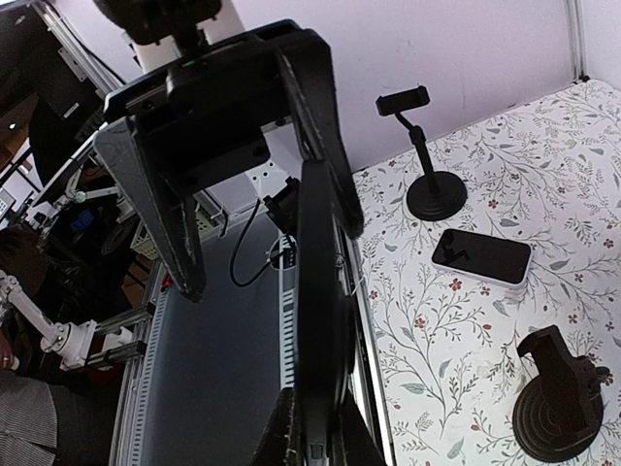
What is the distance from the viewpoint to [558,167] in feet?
1.526

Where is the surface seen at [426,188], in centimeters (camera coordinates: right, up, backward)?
(20.7, 7.7, -57.3)

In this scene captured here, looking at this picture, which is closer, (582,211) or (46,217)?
(582,211)

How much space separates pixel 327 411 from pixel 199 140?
133 millimetres

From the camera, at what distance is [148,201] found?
4.39 inches

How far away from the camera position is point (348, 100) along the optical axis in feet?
2.197

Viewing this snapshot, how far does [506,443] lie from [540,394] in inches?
2.65

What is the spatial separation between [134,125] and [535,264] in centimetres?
48.8

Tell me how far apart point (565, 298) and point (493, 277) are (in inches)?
4.31

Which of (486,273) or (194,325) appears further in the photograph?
(194,325)

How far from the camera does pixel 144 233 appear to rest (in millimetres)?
959

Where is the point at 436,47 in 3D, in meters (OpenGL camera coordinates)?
(0.261, 0.387, -0.589)

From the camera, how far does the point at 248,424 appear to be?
1.469ft

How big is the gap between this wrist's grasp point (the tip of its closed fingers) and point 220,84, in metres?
0.124

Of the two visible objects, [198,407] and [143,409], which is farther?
[143,409]

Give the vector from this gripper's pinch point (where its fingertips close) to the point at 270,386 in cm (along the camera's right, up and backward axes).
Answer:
(-6.7, -19.1, -38.6)

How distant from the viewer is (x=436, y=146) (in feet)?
2.152

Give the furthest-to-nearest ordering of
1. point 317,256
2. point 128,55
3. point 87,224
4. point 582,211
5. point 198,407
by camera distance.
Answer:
point 87,224
point 128,55
point 198,407
point 582,211
point 317,256

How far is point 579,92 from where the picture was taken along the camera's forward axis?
0.536m

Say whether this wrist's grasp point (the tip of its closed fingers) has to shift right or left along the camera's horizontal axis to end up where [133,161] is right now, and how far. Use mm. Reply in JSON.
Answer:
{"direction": "left", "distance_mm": 70}

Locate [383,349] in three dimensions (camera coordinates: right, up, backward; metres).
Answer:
(0.101, -0.165, -0.438)

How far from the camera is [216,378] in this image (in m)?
0.537

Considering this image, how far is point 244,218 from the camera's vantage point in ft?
2.696

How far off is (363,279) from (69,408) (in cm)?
94.9

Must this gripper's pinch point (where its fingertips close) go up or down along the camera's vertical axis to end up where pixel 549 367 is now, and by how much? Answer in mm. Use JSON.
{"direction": "down", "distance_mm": 32}

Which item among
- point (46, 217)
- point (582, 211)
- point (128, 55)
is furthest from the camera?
point (46, 217)

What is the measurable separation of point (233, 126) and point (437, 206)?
45.9 cm
